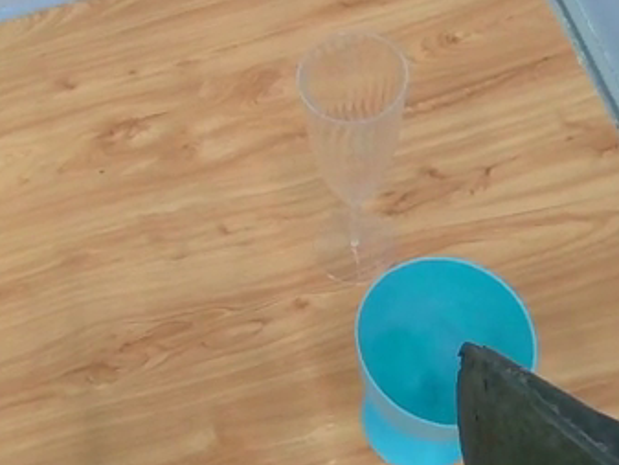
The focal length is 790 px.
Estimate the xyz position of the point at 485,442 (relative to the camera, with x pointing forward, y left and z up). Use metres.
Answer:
(0.129, -0.028, -0.034)

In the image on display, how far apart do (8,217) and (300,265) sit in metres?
0.233

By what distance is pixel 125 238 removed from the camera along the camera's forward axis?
0.590 metres

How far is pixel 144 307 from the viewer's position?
0.564m

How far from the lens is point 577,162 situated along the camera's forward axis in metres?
0.601

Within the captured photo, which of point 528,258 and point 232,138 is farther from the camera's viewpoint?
point 232,138

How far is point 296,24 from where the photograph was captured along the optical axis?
0.668 m

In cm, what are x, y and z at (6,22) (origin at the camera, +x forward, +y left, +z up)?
(68.6, 27.0, 18.6)

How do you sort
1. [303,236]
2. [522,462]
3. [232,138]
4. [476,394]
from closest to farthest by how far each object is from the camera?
1. [522,462]
2. [476,394]
3. [303,236]
4. [232,138]

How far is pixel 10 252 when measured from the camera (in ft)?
1.932

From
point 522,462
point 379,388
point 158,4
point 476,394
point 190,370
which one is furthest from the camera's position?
point 158,4

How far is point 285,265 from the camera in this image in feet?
1.884

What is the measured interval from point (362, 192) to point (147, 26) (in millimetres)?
300

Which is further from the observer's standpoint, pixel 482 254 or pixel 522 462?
pixel 482 254

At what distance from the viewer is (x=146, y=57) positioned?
661mm

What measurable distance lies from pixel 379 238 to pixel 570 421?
18.73 inches

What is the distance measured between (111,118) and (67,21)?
0.115 m

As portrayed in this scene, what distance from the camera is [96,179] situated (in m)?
0.613

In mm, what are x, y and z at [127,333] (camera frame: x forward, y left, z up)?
(556, 132, -73)

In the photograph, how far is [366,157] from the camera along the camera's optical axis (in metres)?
0.433

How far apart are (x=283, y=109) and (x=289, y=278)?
14.5 centimetres

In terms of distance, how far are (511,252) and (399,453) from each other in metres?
0.167
